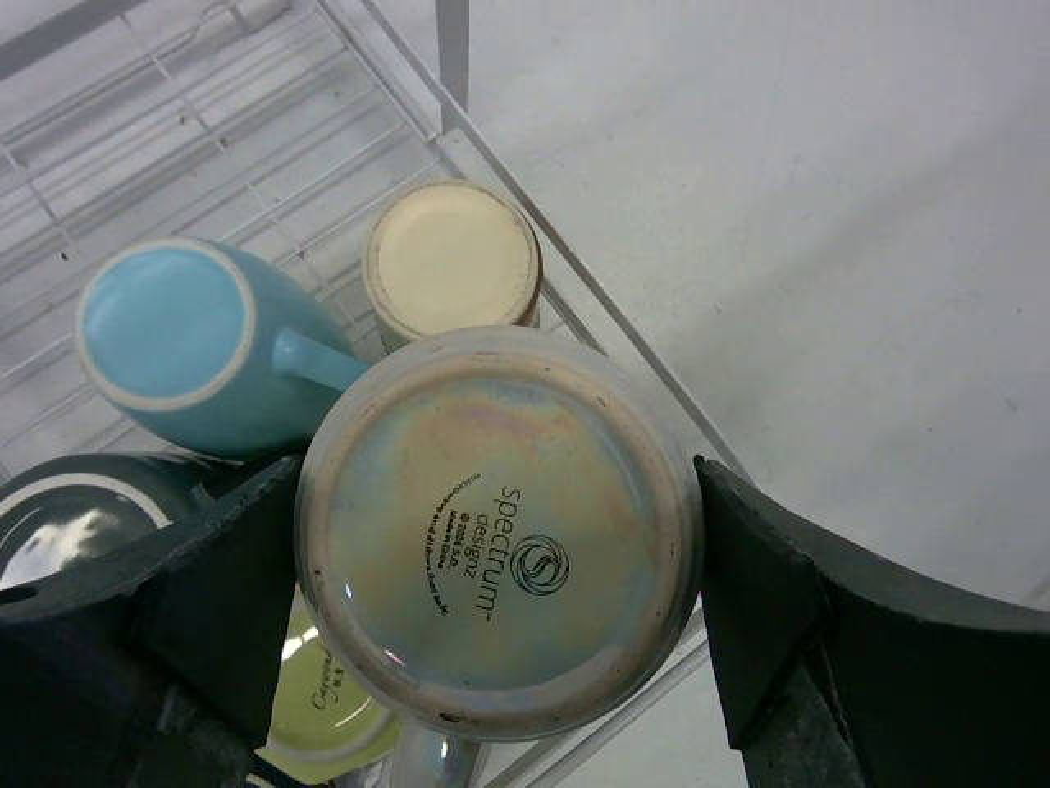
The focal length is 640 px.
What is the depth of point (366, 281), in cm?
22.8
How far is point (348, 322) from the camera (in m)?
0.36
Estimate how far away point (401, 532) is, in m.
0.12
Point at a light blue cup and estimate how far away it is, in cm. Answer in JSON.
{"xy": [199, 337], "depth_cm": 20.1}
